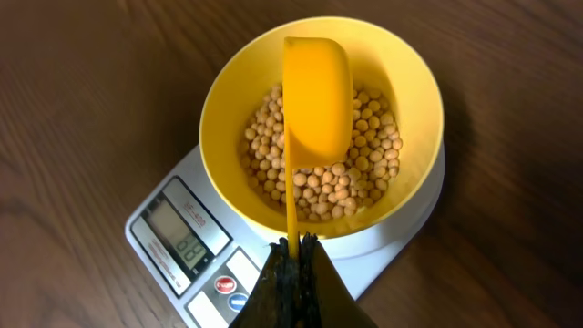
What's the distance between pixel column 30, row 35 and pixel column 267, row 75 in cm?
About 32.9 cm
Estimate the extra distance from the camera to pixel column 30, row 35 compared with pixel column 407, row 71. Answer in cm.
About 18.1 cm
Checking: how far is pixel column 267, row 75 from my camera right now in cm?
About 18.0 cm
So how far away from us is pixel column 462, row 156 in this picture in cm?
About 20.7 cm
